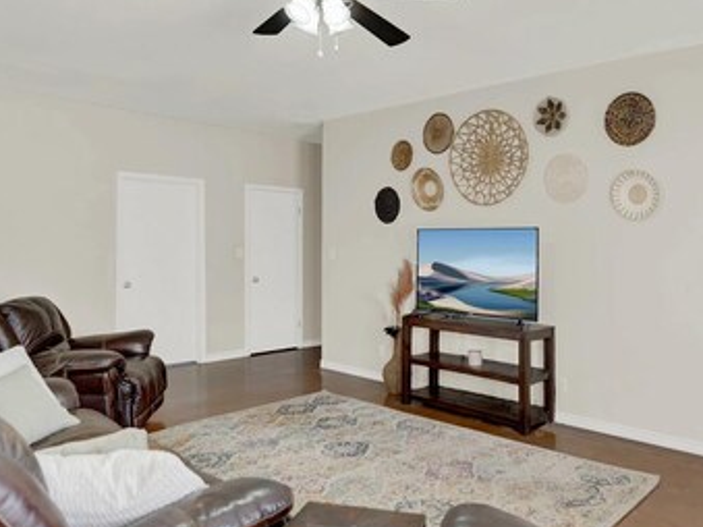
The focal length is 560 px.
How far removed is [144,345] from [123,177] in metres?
1.99

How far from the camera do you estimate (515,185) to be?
4.15 metres

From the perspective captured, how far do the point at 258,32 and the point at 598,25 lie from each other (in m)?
1.88

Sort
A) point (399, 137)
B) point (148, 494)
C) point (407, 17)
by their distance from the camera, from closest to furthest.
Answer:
point (148, 494), point (407, 17), point (399, 137)

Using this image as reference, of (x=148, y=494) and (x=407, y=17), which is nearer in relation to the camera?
(x=148, y=494)

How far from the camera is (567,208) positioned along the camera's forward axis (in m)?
3.82

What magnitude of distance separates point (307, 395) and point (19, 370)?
2391mm

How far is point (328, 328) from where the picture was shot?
5.90m

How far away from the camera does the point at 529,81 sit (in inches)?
157

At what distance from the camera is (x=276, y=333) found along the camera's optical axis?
6.86 m

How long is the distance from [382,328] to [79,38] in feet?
10.5

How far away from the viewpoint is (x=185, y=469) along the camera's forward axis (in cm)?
180

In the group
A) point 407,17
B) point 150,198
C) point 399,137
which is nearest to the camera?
point 407,17

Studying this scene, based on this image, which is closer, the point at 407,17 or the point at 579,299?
the point at 407,17

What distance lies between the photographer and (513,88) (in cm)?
410

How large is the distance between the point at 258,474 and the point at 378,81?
9.62 ft

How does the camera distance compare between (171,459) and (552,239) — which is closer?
(171,459)

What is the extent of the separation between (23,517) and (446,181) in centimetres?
387

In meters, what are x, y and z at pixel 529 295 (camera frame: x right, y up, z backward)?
(1.31, -0.23, -3.89)

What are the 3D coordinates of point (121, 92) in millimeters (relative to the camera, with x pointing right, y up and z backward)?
(-1862, 1456, -5085)

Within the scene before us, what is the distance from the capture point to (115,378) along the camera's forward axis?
3.73 metres

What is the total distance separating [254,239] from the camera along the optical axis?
6.64m

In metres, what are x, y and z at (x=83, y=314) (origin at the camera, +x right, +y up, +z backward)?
(-2.34, -0.44, -5.66)
